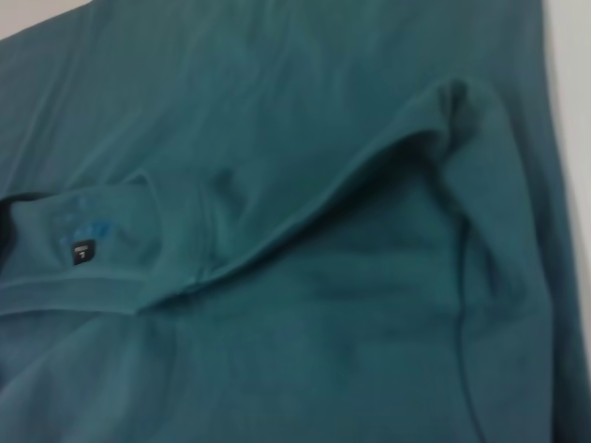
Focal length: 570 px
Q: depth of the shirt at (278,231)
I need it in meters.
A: 0.281 m.
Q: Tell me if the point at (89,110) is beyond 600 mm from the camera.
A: No.
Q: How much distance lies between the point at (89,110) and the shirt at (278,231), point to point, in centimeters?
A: 21.6 cm.
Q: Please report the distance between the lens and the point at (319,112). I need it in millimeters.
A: 313 mm.
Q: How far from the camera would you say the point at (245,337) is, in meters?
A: 0.261 m.
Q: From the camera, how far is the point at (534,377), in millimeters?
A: 195 mm.
